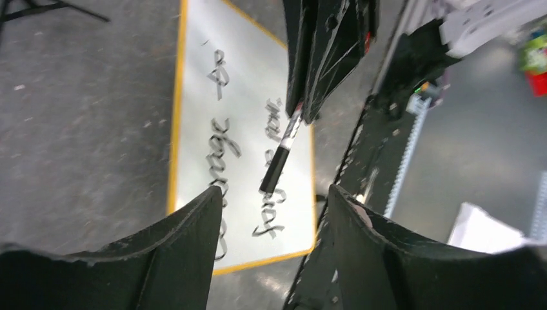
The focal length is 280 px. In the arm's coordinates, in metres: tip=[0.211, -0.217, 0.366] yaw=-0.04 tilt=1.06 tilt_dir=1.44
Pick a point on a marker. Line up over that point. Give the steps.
Marker: at (274, 170)
Going straight down, the gripper lands at: (249, 198)
Offset right in the image ≈ 0.011 m
Offset up in the image ≈ 0.018 m
Image right, in the arm's axes = (cos(yaw), sin(yaw)) = (cos(-0.04), sin(-0.04)) = (0.999, -0.040)
Image up, in the arm's axes = (-sin(yaw), cos(yaw)) = (0.040, 0.999)
Move = offset right * image right + offset up * image up = 0.011 * (0.999, -0.040) + 0.018 * (0.040, 0.999) = (0.012, 0.018) m
Target = tip + move = (0.211, -0.217) + (0.012, 0.018) = (0.223, -0.199) m
Length of the move = sqrt(0.012^2 + 0.018^2) = 0.022 m
Lined up before the move (within 0.02 m)? 0.022 >= 0.02, so no
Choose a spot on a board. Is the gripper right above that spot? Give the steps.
Board: at (230, 121)
Going straight down, the gripper lands at: (249, 198)
Offset right in the image ≈ -0.026 m
Offset up in the image ≈ 0.095 m
Image right, in the arm's axes = (cos(yaw), sin(yaw)) = (cos(-0.04), sin(-0.04)) = (0.999, -0.040)
Image up, in the arm's axes = (-sin(yaw), cos(yaw)) = (0.040, 0.999)
Move = offset right * image right + offset up * image up = -0.026 * (0.999, -0.040) + 0.095 * (0.040, 0.999) = (-0.022, 0.096) m
Target = tip + move = (0.211, -0.217) + (-0.022, 0.096) = (0.189, -0.121) m
Length of the move = sqrt((-0.022)^2 + 0.096^2) = 0.098 m
Lined up (within 0.02 m)? 0.098 >= 0.02, so no
